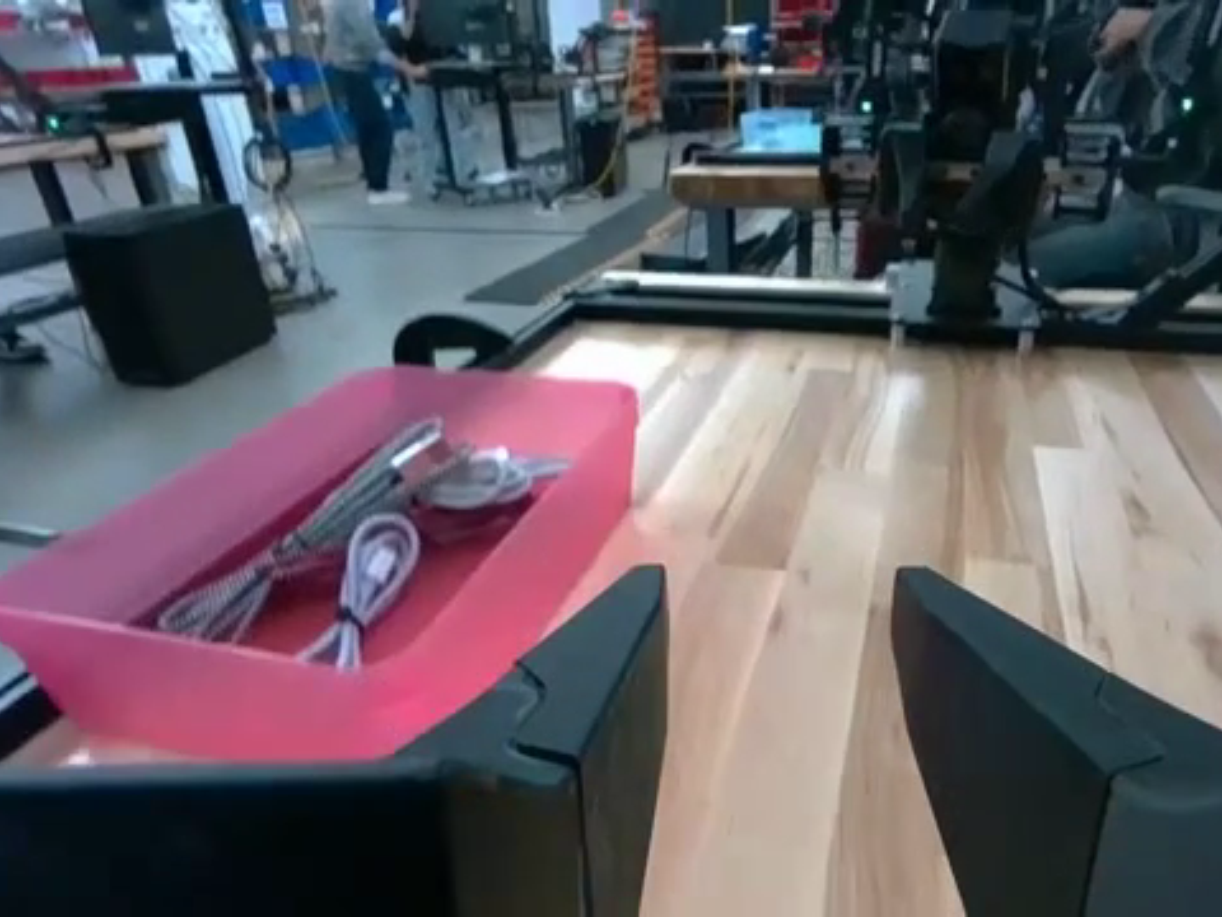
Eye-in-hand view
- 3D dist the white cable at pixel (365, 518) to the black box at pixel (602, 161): 489.8 centimetres
